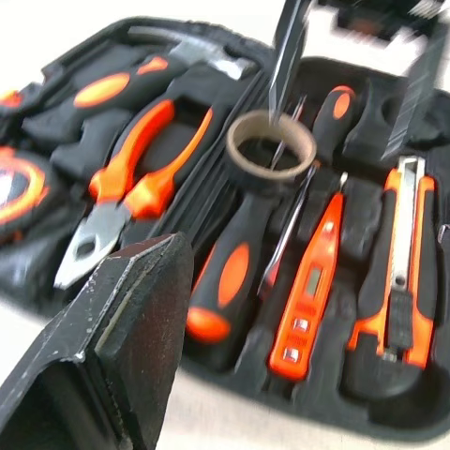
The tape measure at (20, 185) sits 0.181 meters from the camera.
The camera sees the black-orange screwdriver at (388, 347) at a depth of 0.164 meters.
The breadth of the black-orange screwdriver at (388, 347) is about 0.033 meters.
